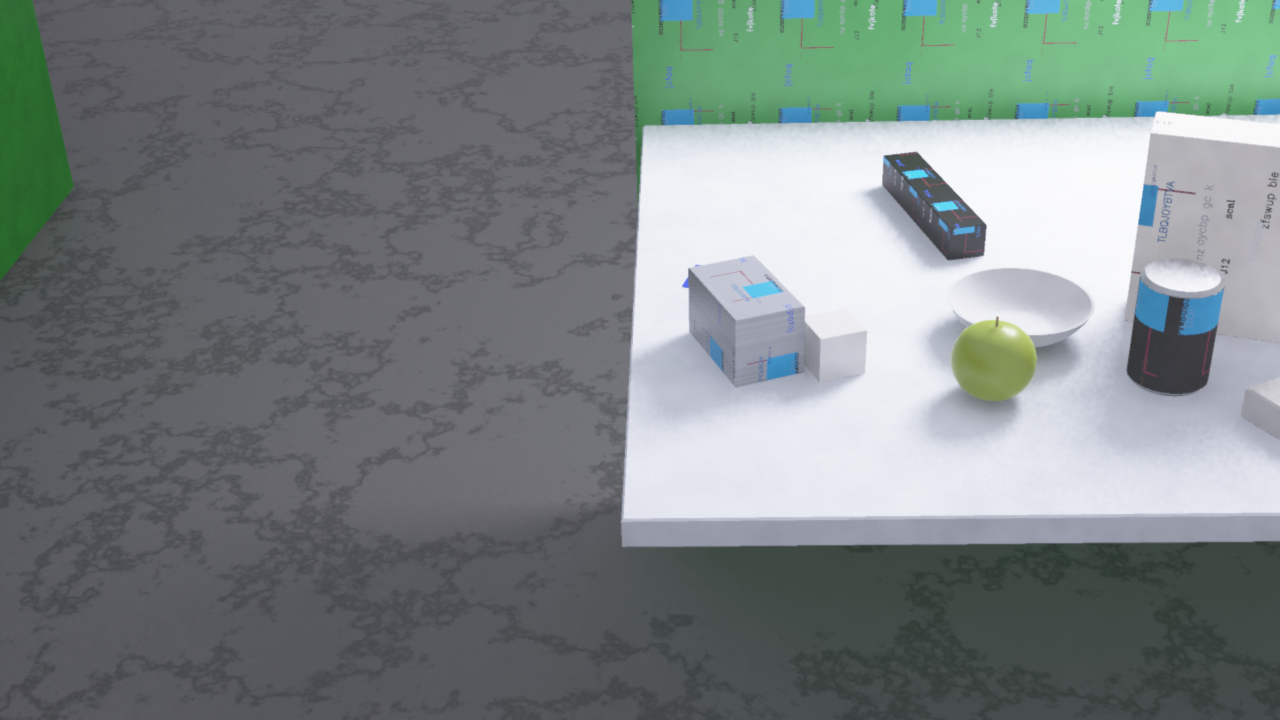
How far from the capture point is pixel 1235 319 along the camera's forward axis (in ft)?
5.202

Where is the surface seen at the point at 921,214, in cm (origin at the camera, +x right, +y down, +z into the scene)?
(31.5, -16.3, 181.2)

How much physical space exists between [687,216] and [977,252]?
33.4cm

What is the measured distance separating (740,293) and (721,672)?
28.37 inches

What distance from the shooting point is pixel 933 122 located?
6.867ft

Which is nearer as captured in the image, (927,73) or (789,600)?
(927,73)

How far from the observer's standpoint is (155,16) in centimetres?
450.2

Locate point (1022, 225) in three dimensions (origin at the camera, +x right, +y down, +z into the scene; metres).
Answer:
(0.431, -0.151, 1.824)

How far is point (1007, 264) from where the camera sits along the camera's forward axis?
1.743 m

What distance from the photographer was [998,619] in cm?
217.2

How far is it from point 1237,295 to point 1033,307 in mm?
195

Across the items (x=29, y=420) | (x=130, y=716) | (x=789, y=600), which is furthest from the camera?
(x=29, y=420)

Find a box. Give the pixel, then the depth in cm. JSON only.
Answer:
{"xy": [746, 320], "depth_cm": 150.6}

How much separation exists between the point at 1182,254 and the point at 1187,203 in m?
0.054

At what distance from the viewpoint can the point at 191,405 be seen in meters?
2.705

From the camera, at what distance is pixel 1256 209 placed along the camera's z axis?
5.005 ft

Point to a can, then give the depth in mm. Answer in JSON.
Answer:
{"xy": [1175, 326], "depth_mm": 1464}

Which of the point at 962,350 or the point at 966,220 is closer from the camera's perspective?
the point at 962,350

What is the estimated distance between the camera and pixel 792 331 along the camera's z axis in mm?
1530
